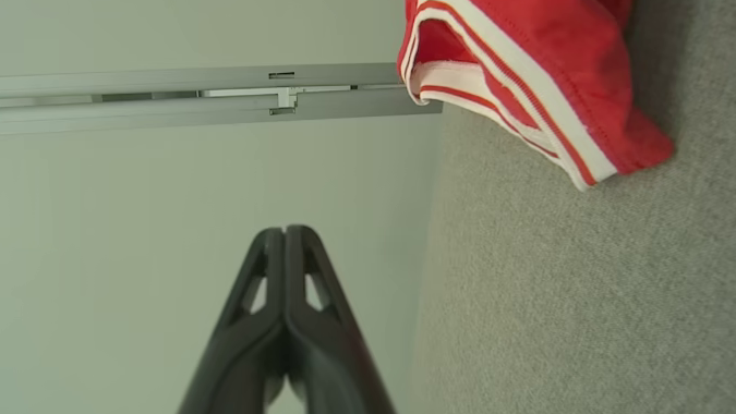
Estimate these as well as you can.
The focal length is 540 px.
Need depth of the surface at 490,58 from the camera. Roughly is fine.
Approximately 0.19 m.
which one is more distant the surface at 696,356 or the surface at 527,202
The surface at 527,202.
Depth order question: does the surface at 539,265 come after the surface at 539,86 going away from the camera?
Yes
Work out how far the surface at 562,189 is from the camera's viewpoint. Roughly is fine.
It's 0.24 m away.
Less than 0.3 m from the camera: is that where the surface at 600,90 is?
Yes
